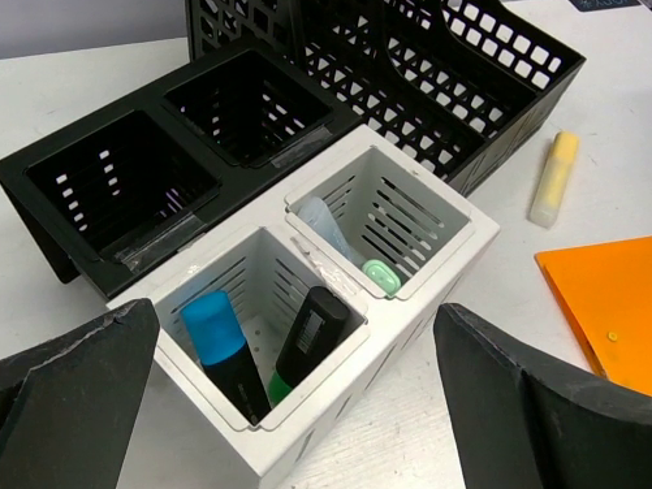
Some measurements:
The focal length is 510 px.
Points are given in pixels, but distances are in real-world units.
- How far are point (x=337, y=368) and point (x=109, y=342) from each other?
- 0.133 metres.
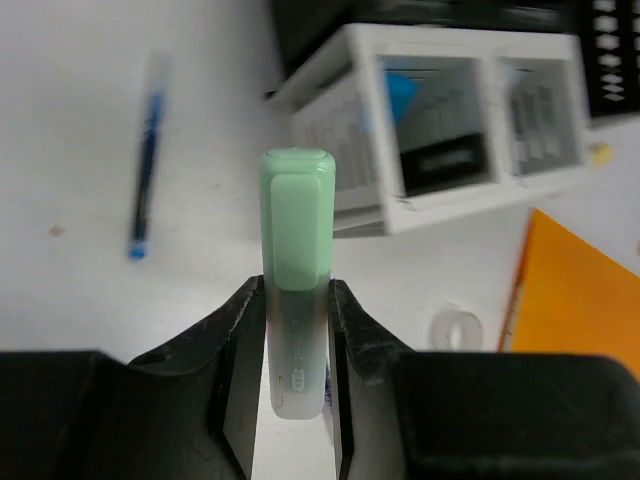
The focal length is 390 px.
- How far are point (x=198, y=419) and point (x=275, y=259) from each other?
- 0.077 metres.
